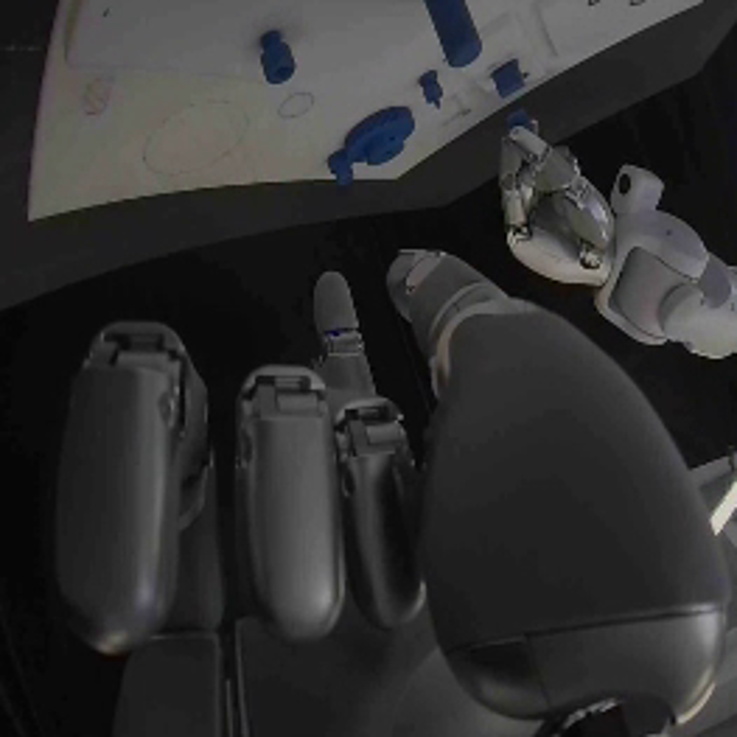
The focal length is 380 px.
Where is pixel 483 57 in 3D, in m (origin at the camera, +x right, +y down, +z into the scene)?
(0.076, -0.178, 0.222)

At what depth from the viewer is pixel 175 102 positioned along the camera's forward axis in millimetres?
154

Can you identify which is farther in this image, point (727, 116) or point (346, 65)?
point (727, 116)

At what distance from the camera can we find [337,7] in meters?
0.13

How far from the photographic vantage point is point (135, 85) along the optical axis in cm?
12.8

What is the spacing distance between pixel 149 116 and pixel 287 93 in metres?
0.08

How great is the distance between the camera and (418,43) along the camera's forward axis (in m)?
0.19

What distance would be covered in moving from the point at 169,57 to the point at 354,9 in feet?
0.25

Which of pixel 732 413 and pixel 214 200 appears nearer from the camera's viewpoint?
pixel 214 200

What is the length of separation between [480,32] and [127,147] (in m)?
0.22

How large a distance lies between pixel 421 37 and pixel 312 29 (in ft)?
0.29

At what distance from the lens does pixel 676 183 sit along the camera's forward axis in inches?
31.72

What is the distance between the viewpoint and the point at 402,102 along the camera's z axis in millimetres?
263

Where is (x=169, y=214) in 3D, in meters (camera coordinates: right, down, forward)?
(-0.156, -0.092, 0.262)

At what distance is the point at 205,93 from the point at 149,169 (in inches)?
2.35

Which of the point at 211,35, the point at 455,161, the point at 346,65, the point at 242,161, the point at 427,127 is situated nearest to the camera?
the point at 211,35

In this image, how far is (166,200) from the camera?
241 millimetres

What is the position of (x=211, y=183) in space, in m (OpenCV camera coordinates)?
(-0.116, -0.105, 0.250)

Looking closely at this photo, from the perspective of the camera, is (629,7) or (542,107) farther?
(542,107)

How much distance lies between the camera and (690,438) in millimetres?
992

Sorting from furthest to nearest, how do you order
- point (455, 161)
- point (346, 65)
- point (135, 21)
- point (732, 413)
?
point (732, 413) → point (455, 161) → point (346, 65) → point (135, 21)

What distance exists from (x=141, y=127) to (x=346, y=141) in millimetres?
170

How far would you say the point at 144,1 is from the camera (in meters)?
0.08
